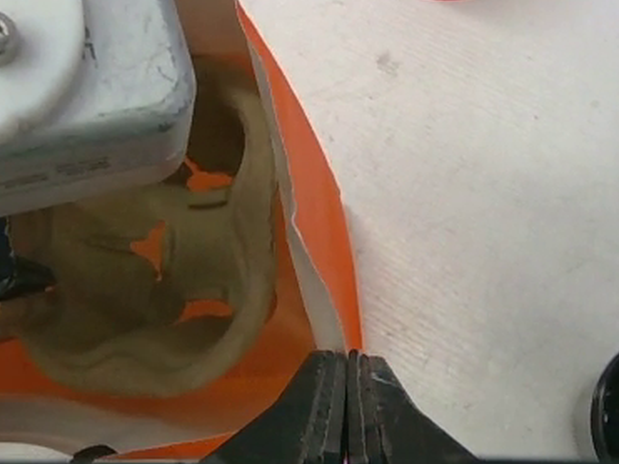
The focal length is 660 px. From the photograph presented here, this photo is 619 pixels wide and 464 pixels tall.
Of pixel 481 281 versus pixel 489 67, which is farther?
pixel 489 67

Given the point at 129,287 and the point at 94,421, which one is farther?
the point at 129,287

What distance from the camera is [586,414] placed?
1.214 ft

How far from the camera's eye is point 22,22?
7.3 centimetres

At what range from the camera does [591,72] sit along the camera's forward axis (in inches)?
16.95

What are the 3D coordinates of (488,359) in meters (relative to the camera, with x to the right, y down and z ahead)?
(0.108, 0.077, 0.388)

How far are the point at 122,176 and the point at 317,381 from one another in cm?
4.9

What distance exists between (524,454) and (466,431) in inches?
1.40

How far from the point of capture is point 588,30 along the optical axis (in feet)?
1.442

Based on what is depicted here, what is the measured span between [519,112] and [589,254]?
0.343ft

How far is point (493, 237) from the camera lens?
40.8cm

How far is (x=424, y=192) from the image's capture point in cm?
42.4

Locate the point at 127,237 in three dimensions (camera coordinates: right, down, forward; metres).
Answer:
(-0.066, 0.002, 0.246)

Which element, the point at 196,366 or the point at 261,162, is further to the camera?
the point at 261,162

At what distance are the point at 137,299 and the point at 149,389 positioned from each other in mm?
46

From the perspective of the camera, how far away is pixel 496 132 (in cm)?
42.8

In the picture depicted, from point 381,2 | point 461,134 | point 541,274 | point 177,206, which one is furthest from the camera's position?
point 381,2

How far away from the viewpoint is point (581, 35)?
43.9 cm

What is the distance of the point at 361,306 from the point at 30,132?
0.342m

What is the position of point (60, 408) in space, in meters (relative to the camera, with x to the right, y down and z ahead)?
(-0.084, 0.060, 0.224)

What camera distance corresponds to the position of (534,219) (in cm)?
40.8

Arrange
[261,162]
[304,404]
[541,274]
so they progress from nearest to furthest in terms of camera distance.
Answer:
1. [304,404]
2. [261,162]
3. [541,274]

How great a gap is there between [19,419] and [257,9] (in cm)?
34.9
